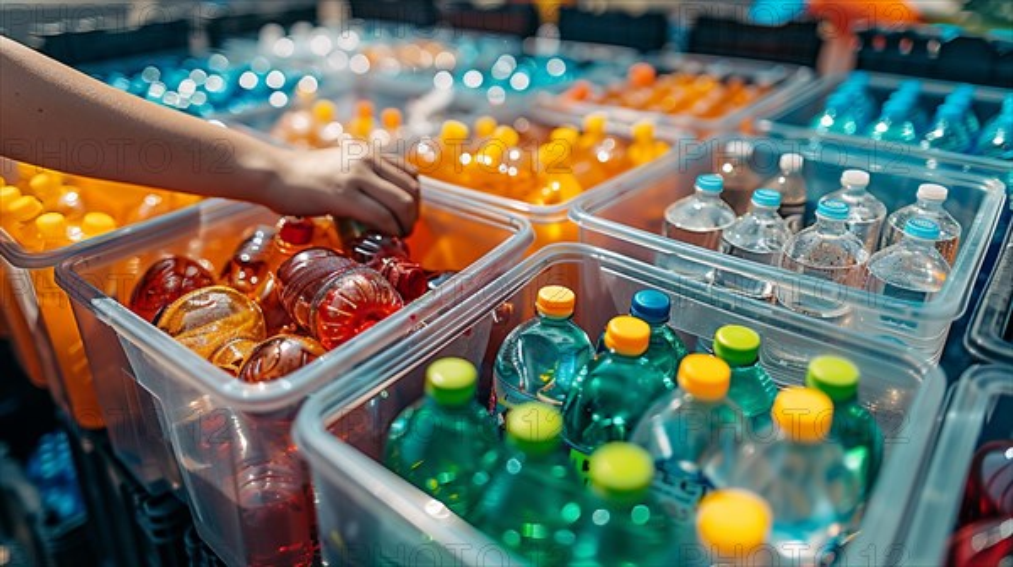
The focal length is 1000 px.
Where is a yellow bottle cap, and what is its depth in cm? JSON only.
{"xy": [733, 522], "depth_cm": 44.4}
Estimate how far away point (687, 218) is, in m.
0.813
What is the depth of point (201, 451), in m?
0.622
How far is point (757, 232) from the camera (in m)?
0.779
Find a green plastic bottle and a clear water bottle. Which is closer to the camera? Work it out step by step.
Green plastic bottle: at (613, 390), depth ~ 57.1 cm
Clear water bottle: at (797, 475), depth ~ 48.8 cm
Compare the depths: 48.8 < 57.1
Closer to the camera: clear water bottle
